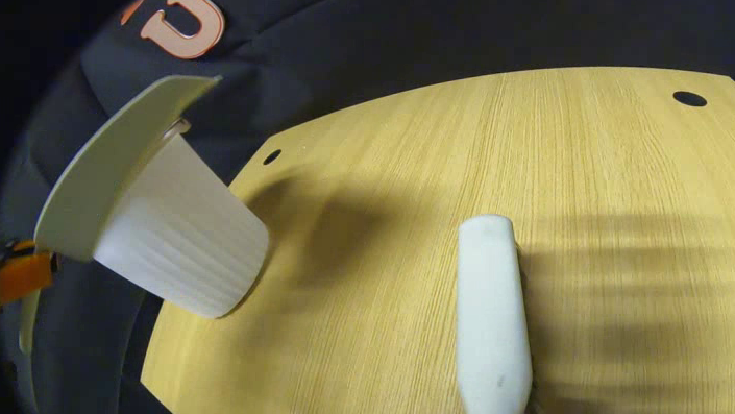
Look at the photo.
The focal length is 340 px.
distance from camera to the surface at <704, 336> = 109 millimeters
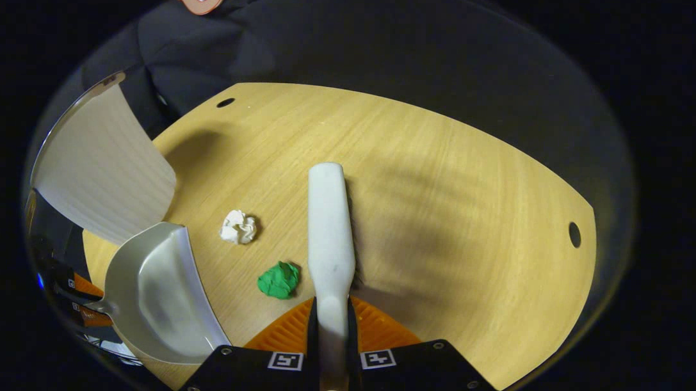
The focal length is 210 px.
distance from camera to the small broom near <330, 228> = 149 millimeters
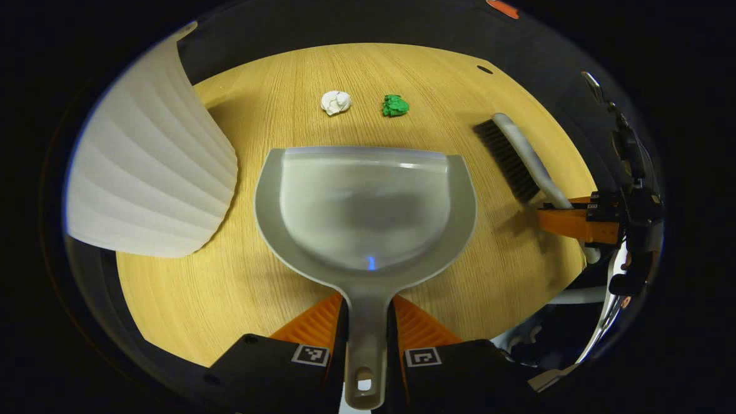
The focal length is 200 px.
distance from camera to the surface at <420, 68> = 256 millimeters
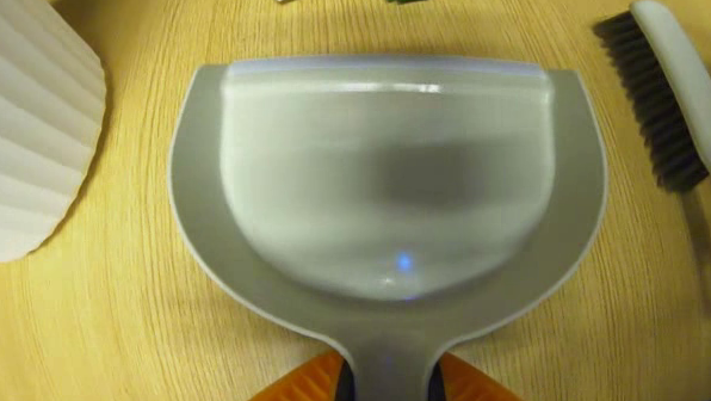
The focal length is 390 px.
distance from camera to the dustpan near <387, 171> = 172 millimeters
